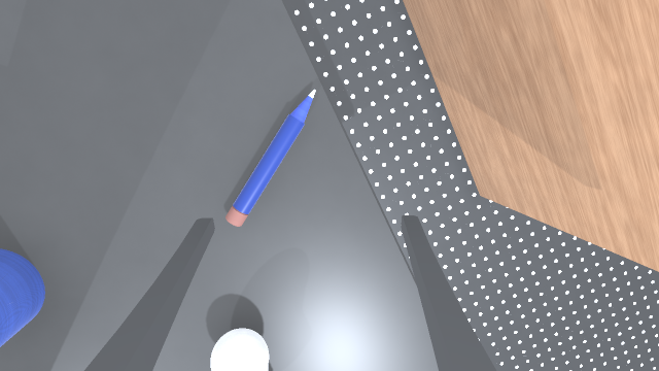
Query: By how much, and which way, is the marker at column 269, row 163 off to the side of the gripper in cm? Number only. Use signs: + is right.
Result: -4.0
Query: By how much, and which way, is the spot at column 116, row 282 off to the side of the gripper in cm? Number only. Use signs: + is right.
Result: -16.9
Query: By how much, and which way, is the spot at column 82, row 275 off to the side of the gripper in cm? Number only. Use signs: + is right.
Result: -19.4
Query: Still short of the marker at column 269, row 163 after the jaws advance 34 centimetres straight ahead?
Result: No
